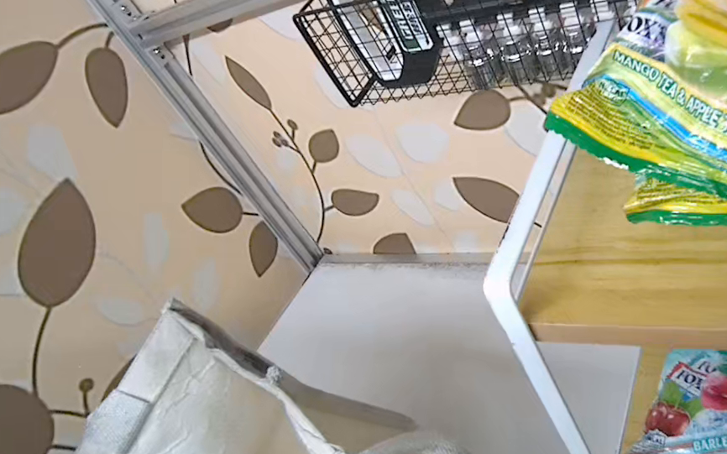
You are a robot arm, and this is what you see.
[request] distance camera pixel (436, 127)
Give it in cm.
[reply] about 72.3 centimeters
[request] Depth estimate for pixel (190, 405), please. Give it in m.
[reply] about 0.497 meters
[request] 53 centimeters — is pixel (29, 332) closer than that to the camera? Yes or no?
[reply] no
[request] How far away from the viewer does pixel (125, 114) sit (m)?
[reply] about 0.914 meters
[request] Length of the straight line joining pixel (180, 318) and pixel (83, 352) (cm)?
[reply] about 46.5 centimeters
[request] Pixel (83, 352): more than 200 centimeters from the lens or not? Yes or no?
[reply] no
